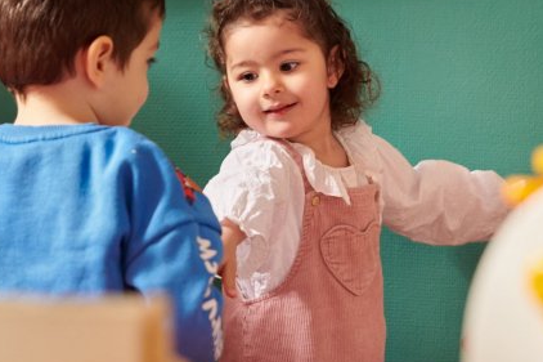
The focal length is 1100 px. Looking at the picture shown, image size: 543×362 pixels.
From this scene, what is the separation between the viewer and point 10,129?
1.25 metres

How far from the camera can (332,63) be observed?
1.82 meters

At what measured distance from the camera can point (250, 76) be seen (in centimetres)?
177

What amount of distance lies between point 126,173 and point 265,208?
0.47 metres

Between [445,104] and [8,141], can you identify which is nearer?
[8,141]

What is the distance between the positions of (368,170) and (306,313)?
10.5 inches

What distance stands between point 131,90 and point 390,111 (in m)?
0.69

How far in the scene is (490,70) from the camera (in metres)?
1.91

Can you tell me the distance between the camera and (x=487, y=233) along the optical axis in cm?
187

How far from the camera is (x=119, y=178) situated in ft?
3.91

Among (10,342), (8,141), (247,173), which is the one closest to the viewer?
(10,342)

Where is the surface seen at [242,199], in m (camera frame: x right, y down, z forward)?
(-0.04, 0.03, 1.64)

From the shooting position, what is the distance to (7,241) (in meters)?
1.21

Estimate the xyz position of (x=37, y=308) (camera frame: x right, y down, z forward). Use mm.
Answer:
(-128, 70, 598)

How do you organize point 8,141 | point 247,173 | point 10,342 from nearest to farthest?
point 10,342 → point 8,141 → point 247,173

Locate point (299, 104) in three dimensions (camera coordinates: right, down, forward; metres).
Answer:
(0.04, -0.12, 1.75)

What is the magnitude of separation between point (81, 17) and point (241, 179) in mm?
456

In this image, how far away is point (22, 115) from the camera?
1315mm

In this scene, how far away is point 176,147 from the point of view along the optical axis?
1960 mm

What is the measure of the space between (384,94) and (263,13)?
299 millimetres

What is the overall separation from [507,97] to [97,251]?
3.18 ft

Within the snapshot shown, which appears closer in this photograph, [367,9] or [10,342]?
[10,342]
